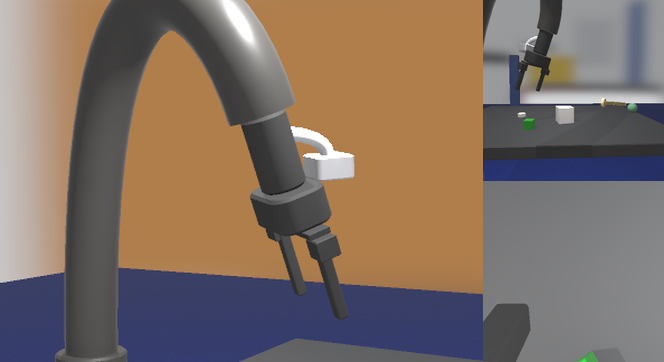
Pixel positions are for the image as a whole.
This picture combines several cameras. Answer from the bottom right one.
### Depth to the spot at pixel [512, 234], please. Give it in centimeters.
25.1 cm

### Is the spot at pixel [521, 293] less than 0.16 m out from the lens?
no

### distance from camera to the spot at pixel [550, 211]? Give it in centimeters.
24.5 cm

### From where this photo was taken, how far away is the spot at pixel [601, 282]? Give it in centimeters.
23.6 cm

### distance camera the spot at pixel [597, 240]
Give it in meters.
0.238 m

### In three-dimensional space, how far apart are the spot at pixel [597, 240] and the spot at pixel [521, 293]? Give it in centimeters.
6.3 cm

